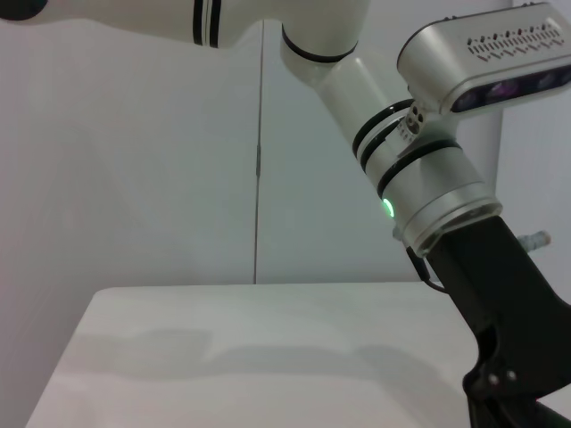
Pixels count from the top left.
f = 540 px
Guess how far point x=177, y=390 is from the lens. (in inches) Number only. 18.4
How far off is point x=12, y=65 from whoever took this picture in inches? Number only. 26.9
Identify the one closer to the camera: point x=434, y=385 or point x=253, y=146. point x=434, y=385
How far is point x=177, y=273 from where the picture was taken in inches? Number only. 31.0
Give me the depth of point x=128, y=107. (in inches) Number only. 28.5
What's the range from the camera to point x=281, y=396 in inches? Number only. 18.4
